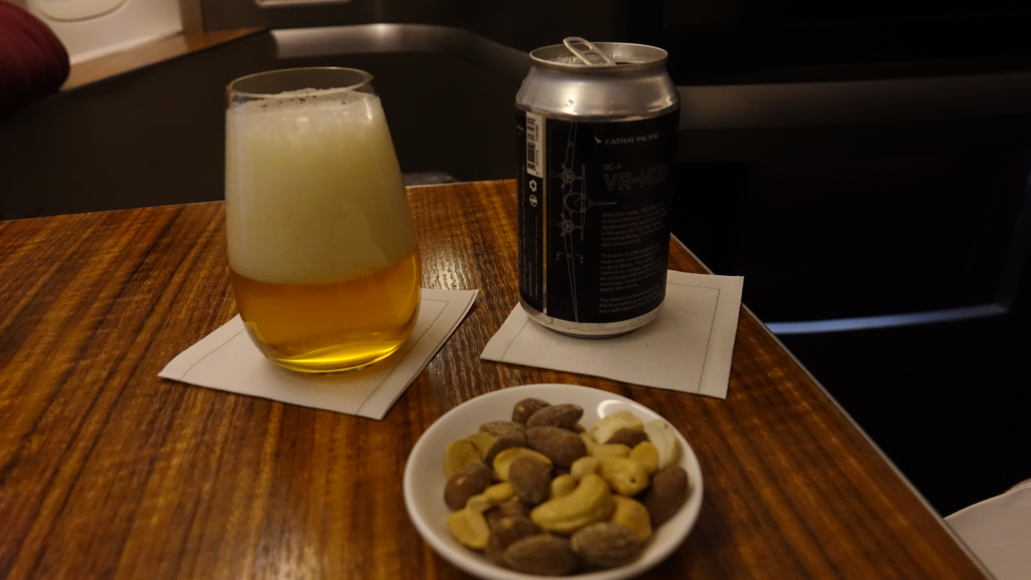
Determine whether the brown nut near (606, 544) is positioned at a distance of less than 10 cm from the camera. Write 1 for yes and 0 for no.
0
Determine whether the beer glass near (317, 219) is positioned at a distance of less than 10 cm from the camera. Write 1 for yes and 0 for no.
0
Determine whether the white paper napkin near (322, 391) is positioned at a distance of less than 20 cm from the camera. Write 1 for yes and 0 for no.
0
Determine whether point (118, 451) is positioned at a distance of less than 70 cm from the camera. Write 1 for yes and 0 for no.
1
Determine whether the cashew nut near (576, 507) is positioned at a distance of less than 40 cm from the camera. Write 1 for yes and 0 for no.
1
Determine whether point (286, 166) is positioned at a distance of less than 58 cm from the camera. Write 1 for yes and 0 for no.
1
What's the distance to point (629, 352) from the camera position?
~40.2 cm
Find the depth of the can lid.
~38.6 cm
